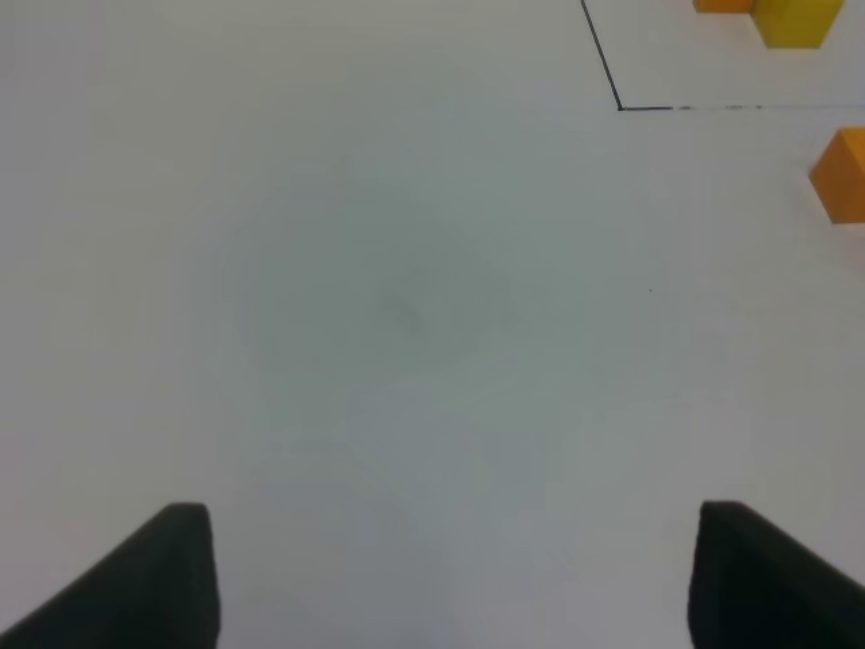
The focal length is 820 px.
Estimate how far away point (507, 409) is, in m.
0.384
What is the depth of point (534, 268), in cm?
43.4
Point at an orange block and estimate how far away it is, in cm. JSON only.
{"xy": [839, 172], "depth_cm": 46.8}
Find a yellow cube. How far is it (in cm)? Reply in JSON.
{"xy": [788, 23], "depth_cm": 54.6}
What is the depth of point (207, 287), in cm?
40.9
